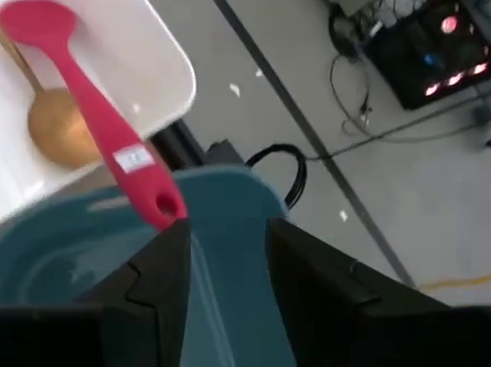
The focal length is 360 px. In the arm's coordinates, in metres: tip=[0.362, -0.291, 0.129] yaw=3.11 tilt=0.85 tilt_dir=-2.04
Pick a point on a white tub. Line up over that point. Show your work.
White tub: pixel (158, 64)
Going straight down, the gripper lands at: (122, 272)
Gap right in the image ≈ -0.007 m, after correcting for the viewing angle (in raw pixels, the point is right of the landing spot)
Gap up in the image ≈ 0.100 m
Image right, in the arm's axes = (cos(yaw), sin(yaw)) = (cos(3.11), sin(3.11)) = (-1.000, 0.032)
Image up, in the arm's axes = (-sin(yaw), cos(yaw)) = (-0.032, -1.000)
Move = gap right × image right + gap up × image up = -0.007 × (-1.000, 0.032) + 0.100 × (-0.032, -1.000) = (0.004, -0.100) m
New position = tip + move = (0.362, -0.291) + (0.004, -0.100) = (0.366, -0.391) m
Length of the move = √(0.004² + (-0.100)²) = 0.100 m
Lined up already (within 0.02 m)? 0.100 ≥ 0.02, so no
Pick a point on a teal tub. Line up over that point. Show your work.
Teal tub: pixel (92, 245)
Going straight down, the gripper lands at: (122, 272)
Gap right in the image ≈ -0.020 m
Gap up in the image ≈ 0.013 m
Image right, in the arm's axes = (cos(yaw), sin(yaw)) = (cos(3.11), sin(3.11)) = (-1.000, 0.032)
Image up, in the arm's axes = (-sin(yaw), cos(yaw)) = (-0.032, -1.000)
Move = gap right × image right + gap up × image up = -0.020 × (-1.000, 0.032) + 0.013 × (-0.032, -1.000) = (0.020, -0.014) m
New position = tip + move = (0.362, -0.291) + (0.020, -0.014) = (0.382, -0.305) m
Length of the move = √(0.020² + (-0.014)²) = 0.024 m
Lined up already (within 0.02 m)? 0.024 ≥ 0.02, so no
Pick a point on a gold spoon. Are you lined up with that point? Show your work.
Gold spoon: pixel (53, 119)
Going straight down, the gripper lands at: (122, 272)
Gap right in the image ≈ -0.052 m
Gap up in the image ≈ 0.075 m
Image right, in the arm's axes = (cos(yaw), sin(yaw)) = (cos(3.11), sin(3.11)) = (-1.000, 0.032)
Image up, in the arm's axes = (-sin(yaw), cos(yaw)) = (-0.032, -1.000)
Move = gap right × image right + gap up × image up = -0.052 × (-1.000, 0.032) + 0.075 × (-0.032, -1.000) = (0.050, -0.077) m
New position = tip + move = (0.362, -0.291) + (0.050, -0.077) = (0.412, -0.368) m
Length of the move = √(0.050² + (-0.077)²) = 0.092 m
Lined up (within 0.02 m)? 0.092 ≥ 0.02, so no
